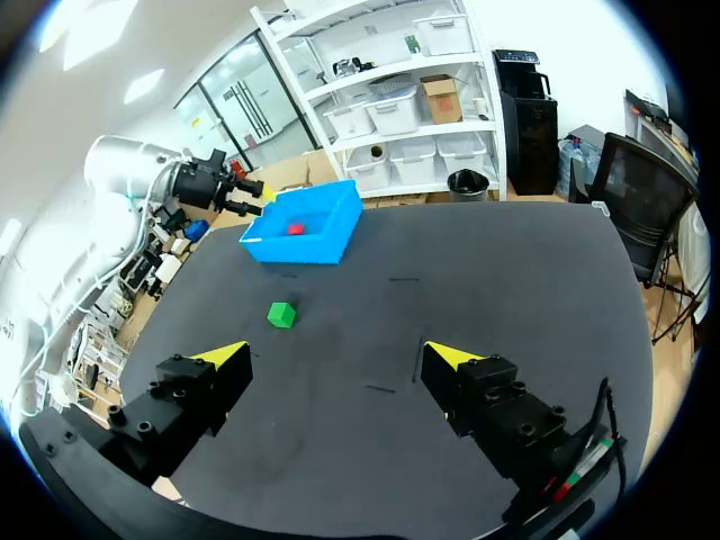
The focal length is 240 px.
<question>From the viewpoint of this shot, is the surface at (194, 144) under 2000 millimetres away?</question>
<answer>no</answer>
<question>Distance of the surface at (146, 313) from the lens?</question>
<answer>about 2159 millimetres</answer>
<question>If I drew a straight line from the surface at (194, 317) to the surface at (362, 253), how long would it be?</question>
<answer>about 425 millimetres</answer>
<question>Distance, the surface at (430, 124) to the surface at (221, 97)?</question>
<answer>about 3667 millimetres</answer>
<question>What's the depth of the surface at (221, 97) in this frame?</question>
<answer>about 2852 millimetres</answer>
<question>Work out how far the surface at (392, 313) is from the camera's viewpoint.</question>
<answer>about 311 millimetres</answer>
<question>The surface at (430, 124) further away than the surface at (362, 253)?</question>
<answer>yes</answer>
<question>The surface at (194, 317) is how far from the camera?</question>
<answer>about 477 millimetres</answer>
